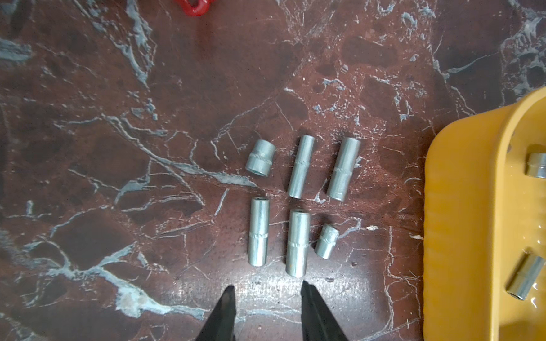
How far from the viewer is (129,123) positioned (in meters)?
0.15

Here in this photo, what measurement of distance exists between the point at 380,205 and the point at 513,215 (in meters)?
0.15

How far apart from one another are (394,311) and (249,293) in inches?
5.55

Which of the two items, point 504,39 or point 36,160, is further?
point 504,39

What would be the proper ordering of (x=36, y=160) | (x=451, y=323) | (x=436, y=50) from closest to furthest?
(x=36, y=160)
(x=451, y=323)
(x=436, y=50)

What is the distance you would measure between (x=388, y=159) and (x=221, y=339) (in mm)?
183

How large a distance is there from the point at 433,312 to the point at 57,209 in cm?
30.9

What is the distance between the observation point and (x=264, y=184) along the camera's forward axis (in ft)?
0.56

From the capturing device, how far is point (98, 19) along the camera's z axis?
0.14 meters

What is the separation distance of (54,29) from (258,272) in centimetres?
21.7

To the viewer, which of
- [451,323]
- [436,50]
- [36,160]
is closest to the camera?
[36,160]

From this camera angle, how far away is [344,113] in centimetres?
18.0

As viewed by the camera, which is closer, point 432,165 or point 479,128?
point 479,128

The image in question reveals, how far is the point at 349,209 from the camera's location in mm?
184

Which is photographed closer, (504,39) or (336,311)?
(336,311)

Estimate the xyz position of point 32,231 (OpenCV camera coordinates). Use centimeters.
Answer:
(-16.6, 3.9, 14.0)

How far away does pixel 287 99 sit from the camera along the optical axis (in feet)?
0.56

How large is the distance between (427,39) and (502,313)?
270mm

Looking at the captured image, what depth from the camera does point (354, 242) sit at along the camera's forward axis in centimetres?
18.6

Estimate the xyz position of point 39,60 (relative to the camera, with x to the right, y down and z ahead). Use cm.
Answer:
(-15.6, -6.9, 13.8)

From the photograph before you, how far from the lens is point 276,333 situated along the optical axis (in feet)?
0.57

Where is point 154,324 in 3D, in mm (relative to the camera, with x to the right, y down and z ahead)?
(-91, 111, 156)

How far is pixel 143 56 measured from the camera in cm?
15.0
